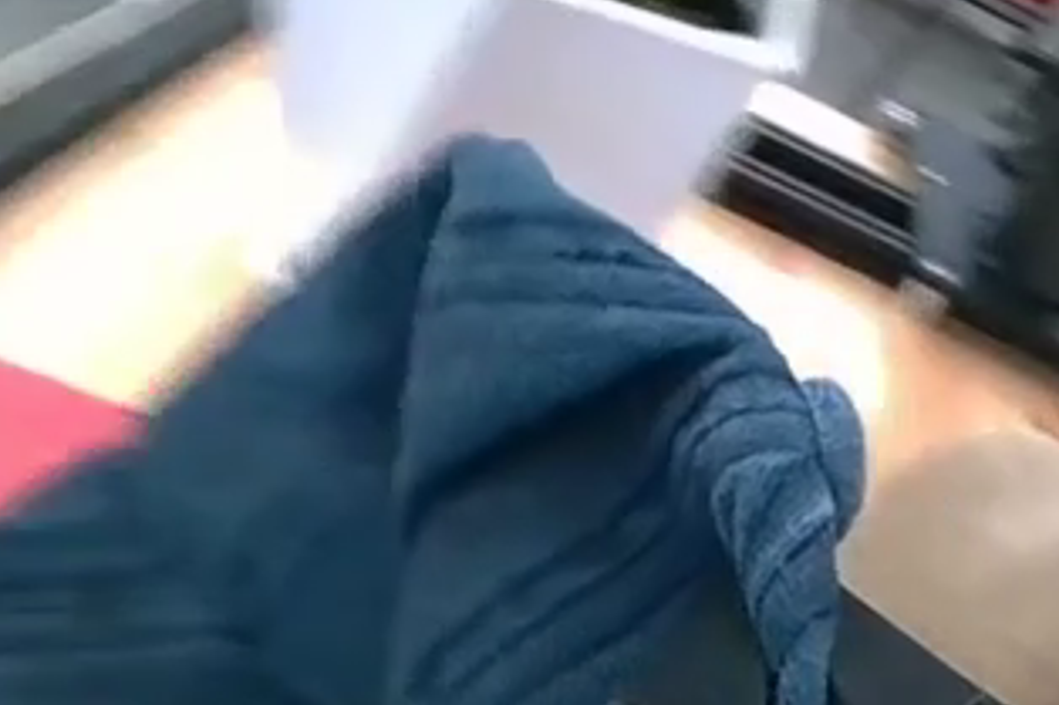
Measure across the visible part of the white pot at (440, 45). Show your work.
Physical size ≈ 13.6 cm
Opposite edges: (279, 39), (808, 49)
Size in the image = √((808 - 279)² + (49 - 39)²) = 529 px
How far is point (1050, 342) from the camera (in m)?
0.508
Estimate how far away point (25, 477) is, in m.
0.200
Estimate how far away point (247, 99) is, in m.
0.394
